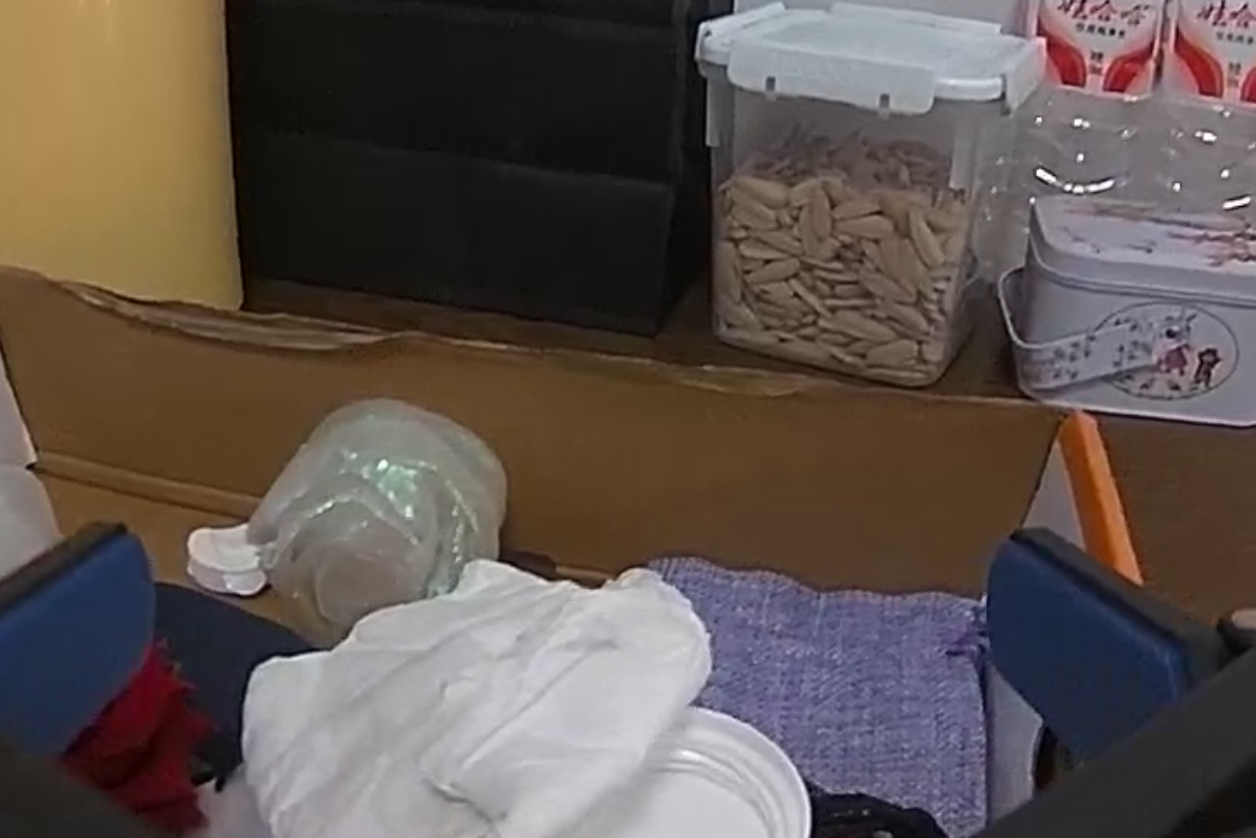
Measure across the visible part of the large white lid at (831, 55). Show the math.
Real span ≈ 12.2 cm
Edges: (697, 42), (1031, 75)
Span in the image = √((1031 - 697)² + (75 - 42)²) = 336 px
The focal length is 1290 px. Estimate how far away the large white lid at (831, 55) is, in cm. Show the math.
Distance from the camera = focal length · real span / span in the image = 1290 · 12.2 / 336 = 46.8 cm
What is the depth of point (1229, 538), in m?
0.370
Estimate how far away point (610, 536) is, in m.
0.343
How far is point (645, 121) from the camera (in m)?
0.493
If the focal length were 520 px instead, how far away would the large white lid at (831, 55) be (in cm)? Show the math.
Distance from the camera = focal length · real span / span in the image = 520 · 12.2 / 336 = 18.9 cm
